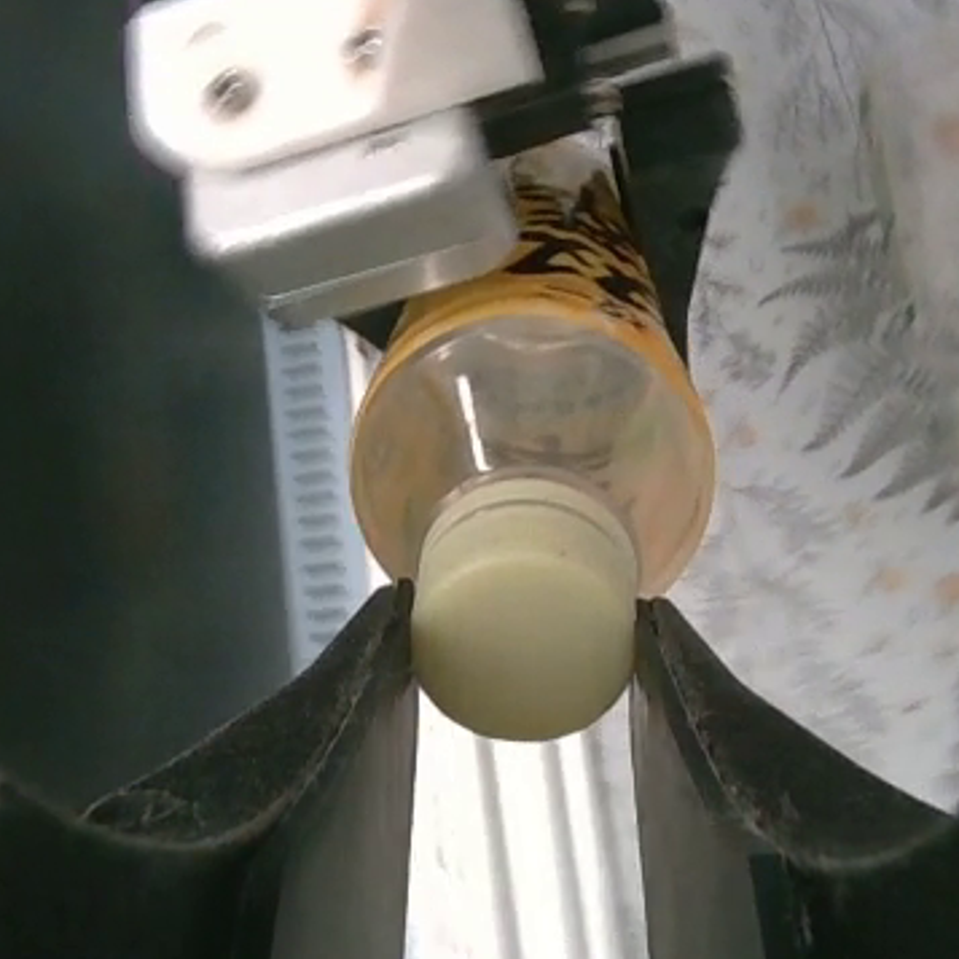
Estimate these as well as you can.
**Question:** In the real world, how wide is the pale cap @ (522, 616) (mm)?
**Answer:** 28

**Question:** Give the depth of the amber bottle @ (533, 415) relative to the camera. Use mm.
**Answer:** 165

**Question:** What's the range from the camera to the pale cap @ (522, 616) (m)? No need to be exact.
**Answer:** 0.13

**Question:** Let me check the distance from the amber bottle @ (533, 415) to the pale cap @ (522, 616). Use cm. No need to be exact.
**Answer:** 4

